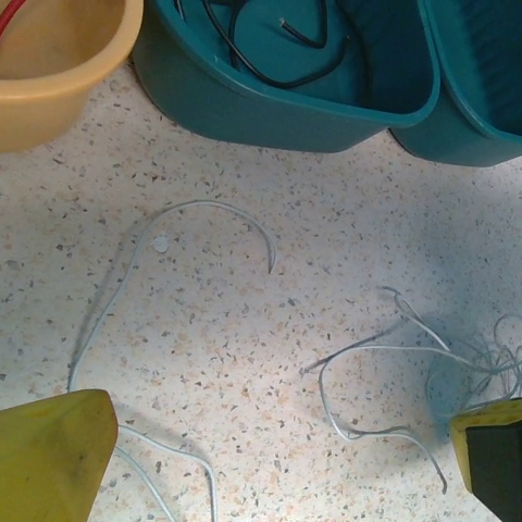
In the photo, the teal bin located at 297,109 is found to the left of the gripper.
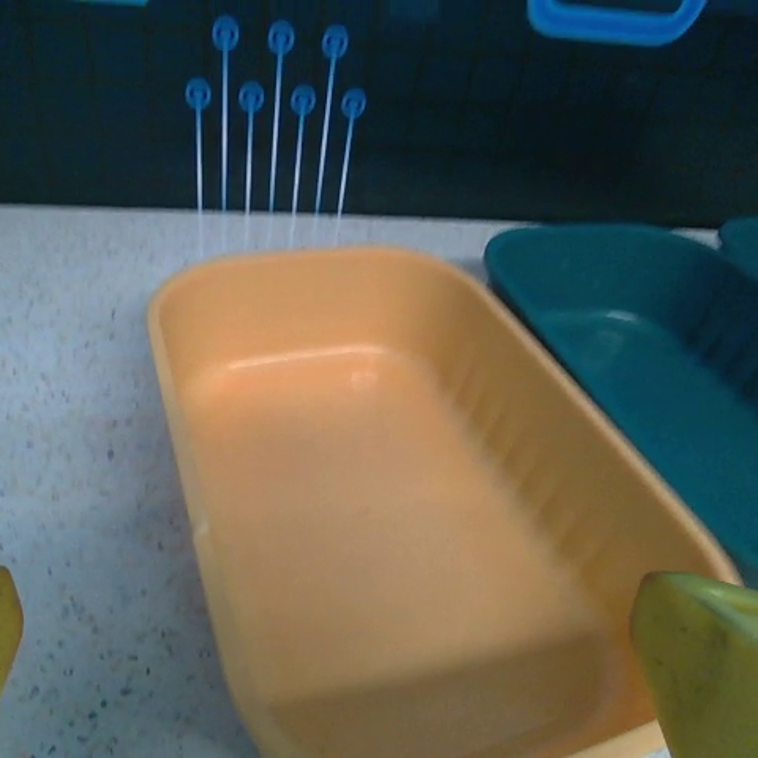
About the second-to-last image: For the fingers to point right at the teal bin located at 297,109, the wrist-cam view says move up.
